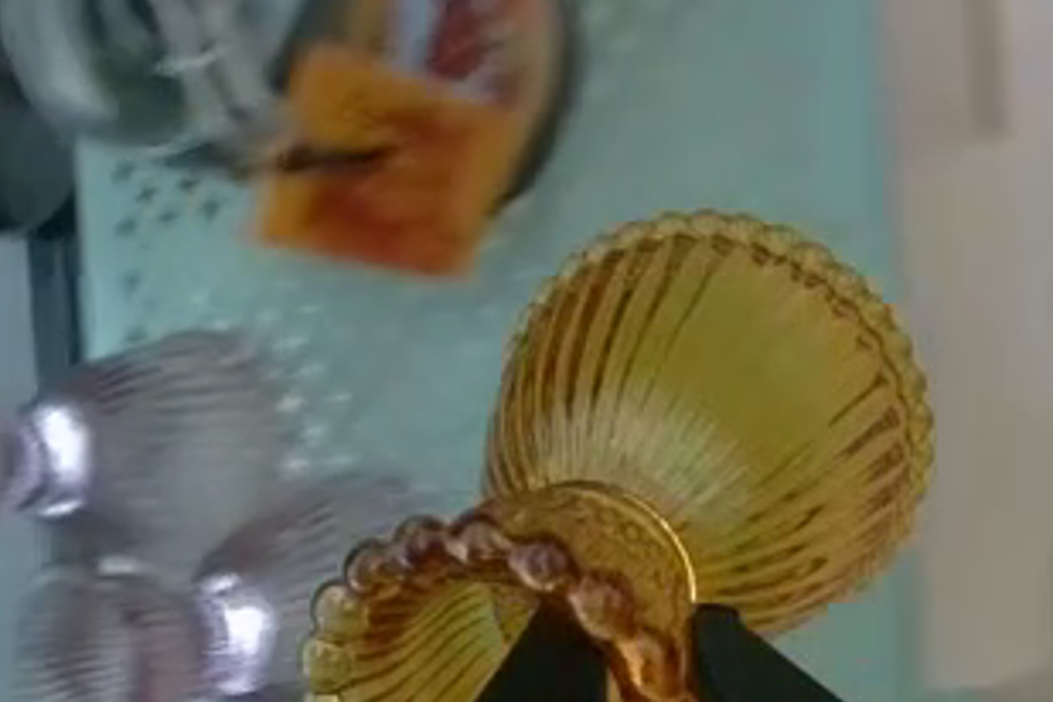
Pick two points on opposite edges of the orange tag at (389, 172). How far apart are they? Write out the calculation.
Actual span ≈ 3.4 cm
Opposite edges: (365, 261), (415, 80)
Span in the image = √((415 - 365)² + (261 - 80)²) = 188 px
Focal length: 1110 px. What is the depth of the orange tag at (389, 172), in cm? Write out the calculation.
Distance from the camera = focal length × actual span / span in the image = 1110 × 3.4 / 188 = 20.1 cm
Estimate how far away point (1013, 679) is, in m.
0.382
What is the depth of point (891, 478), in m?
0.127
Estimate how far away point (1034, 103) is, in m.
0.378
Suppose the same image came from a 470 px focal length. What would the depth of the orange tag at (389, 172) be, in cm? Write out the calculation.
Distance from the camera = focal length × actual span / span in the image = 470 × 3.4 / 188 = 8.5 cm
